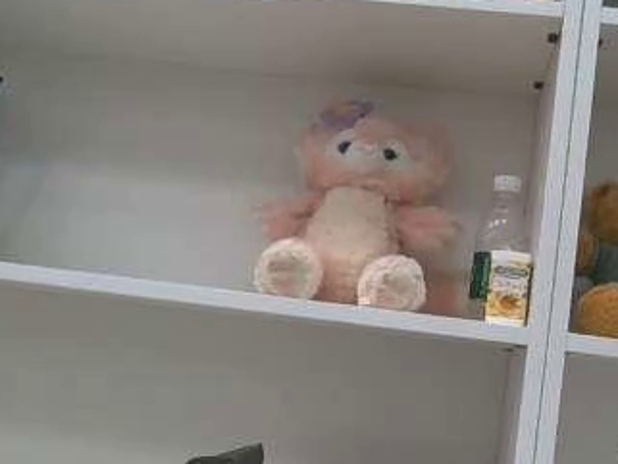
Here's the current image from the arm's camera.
point 436,411 depth from viewpoint	0.96 m.
depth reading for point 540,341	0.72 m.
camera range to point 224,434	1.00 m.
range to point 108,343	1.05 m.
point 489,145 depth value	1.00 m.
depth to point 8,106	1.14 m.
viewer distance to point 45,339	1.07 m.
